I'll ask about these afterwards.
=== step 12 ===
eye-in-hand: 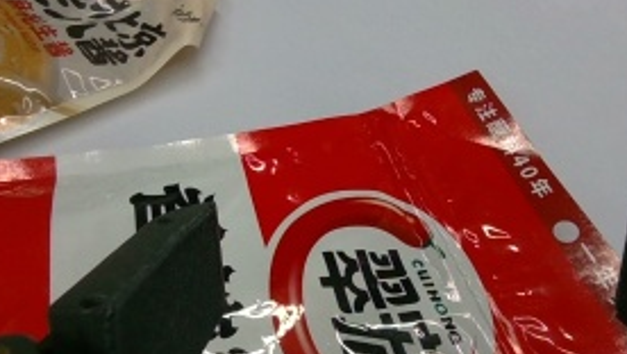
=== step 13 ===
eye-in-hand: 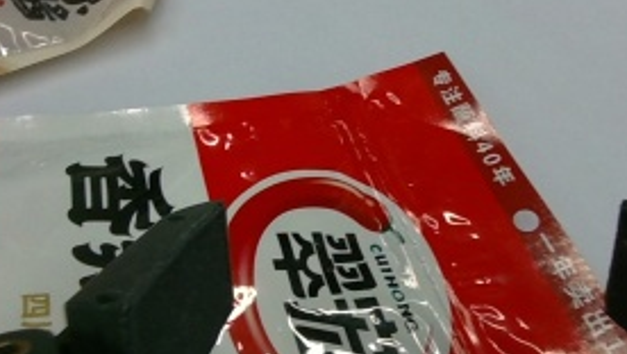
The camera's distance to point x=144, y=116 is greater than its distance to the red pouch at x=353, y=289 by 0.031 m.
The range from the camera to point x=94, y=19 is 0.192 m.
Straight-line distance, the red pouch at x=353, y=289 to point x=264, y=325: 0.027 m.
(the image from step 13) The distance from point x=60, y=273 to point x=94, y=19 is 0.104 m.
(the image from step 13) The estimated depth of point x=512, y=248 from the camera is 0.147 m.
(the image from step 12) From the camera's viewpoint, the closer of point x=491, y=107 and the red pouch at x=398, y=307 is the red pouch at x=398, y=307.
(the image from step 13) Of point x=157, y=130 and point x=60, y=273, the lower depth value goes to point x=60, y=273.
